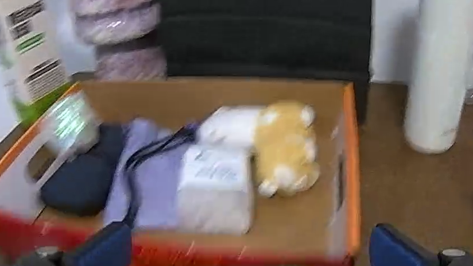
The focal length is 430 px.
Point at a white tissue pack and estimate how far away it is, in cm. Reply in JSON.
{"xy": [216, 187], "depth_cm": 35.3}
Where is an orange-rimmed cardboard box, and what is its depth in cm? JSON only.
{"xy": [348, 167], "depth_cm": 32.7}
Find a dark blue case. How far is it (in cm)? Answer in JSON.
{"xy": [78, 181], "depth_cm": 39.1}
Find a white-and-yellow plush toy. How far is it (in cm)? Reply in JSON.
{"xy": [279, 144], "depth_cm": 38.9}
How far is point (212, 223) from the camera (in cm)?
35.0
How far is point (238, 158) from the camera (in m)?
0.385
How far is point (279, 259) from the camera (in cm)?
26.2
